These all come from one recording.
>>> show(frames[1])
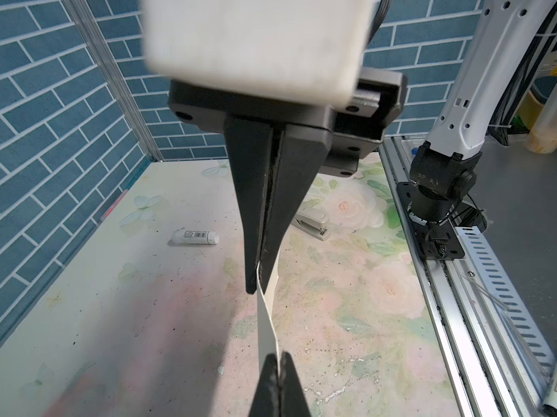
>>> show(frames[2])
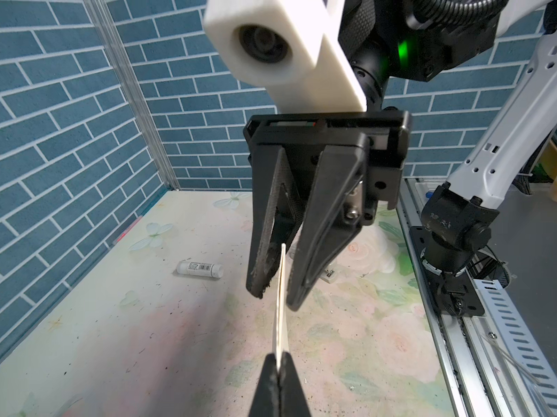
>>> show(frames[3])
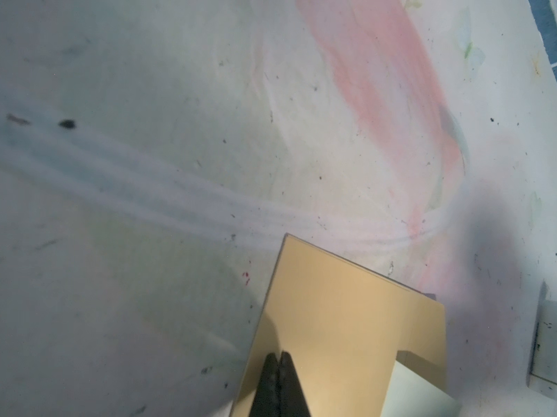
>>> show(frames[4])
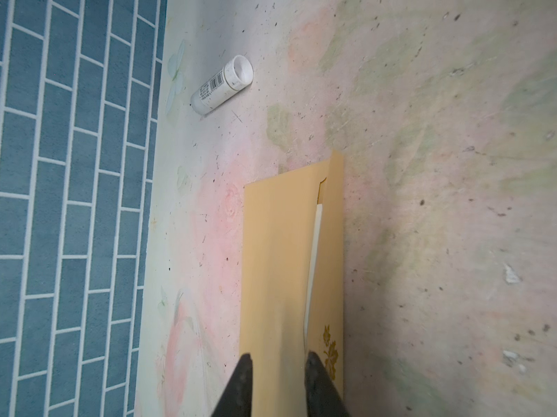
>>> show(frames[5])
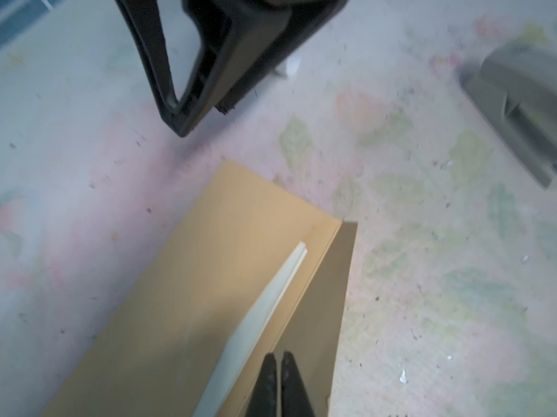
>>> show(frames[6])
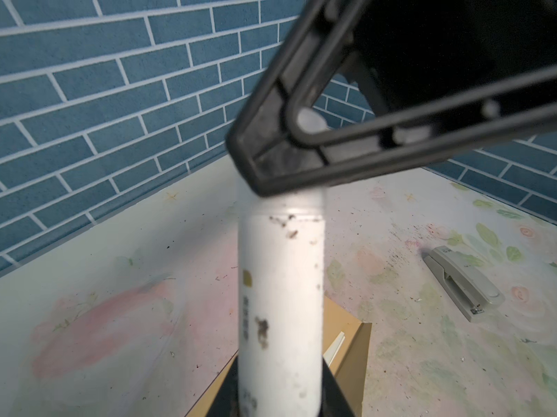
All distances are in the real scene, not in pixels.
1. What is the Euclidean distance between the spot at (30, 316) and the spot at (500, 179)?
About 89.4 centimeters.
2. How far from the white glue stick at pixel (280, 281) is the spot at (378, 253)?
About 38.7 centimeters.
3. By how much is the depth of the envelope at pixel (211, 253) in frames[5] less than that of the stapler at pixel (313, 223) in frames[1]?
28.6 centimeters.
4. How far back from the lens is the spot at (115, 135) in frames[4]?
About 47.6 centimeters.
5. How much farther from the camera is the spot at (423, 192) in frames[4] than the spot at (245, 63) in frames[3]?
3.0 centimeters.
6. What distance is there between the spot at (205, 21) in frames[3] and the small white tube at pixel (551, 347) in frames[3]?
About 41.6 centimeters.
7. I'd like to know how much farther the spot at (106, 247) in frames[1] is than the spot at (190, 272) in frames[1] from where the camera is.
About 7.7 centimeters.
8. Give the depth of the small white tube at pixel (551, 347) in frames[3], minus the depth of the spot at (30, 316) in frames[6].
-6.1 centimeters.
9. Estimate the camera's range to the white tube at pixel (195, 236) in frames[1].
About 48.6 centimeters.
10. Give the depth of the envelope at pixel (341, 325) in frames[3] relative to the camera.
About 11.3 centimeters.
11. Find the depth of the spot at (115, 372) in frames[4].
About 45.4 centimeters.
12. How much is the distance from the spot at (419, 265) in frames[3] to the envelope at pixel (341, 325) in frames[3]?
About 7.2 centimeters.
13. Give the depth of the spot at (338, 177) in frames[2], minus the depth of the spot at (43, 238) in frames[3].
5.8 centimeters.
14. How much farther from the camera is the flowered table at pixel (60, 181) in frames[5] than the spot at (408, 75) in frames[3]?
7.2 centimeters.
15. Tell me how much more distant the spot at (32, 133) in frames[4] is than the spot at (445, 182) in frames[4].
About 27.7 centimeters.
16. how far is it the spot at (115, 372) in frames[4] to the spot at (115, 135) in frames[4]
About 45.2 centimeters.
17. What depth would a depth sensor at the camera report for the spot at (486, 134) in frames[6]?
About 4.6 centimeters.
